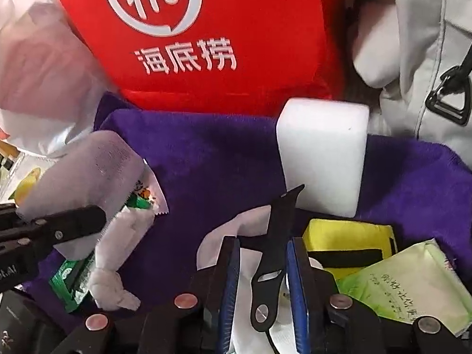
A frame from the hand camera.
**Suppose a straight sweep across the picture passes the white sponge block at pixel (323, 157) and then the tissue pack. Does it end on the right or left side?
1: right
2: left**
1

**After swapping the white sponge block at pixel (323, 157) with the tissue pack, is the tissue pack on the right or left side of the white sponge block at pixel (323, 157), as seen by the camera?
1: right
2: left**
2

